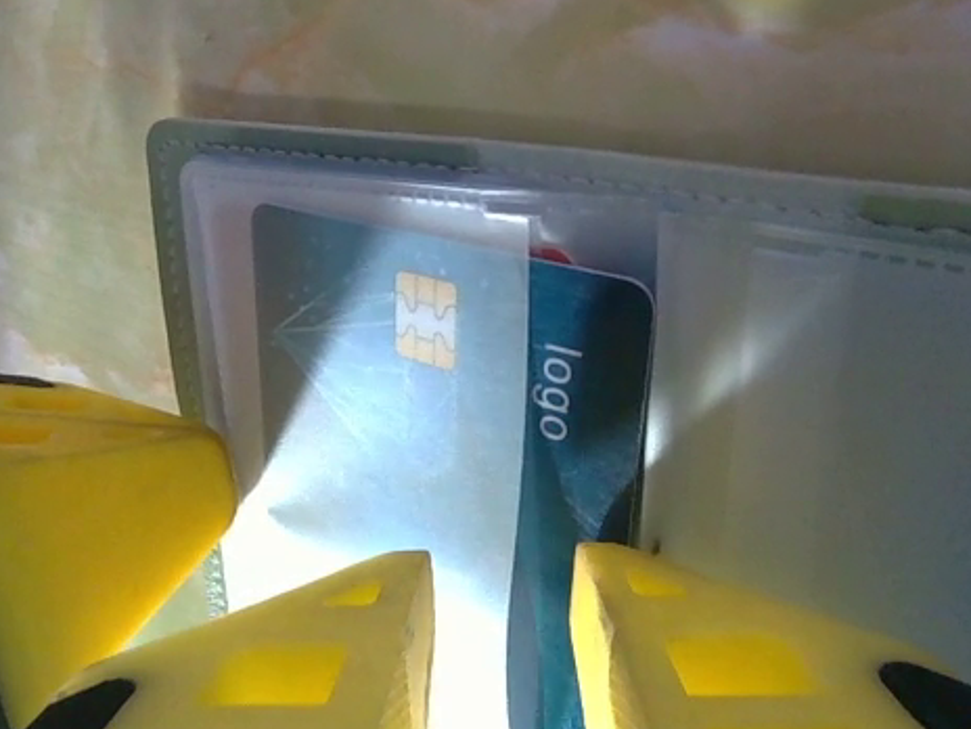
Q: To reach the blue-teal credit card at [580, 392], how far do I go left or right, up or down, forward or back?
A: Right 1 cm, then up 2 cm, then forward 1 cm.
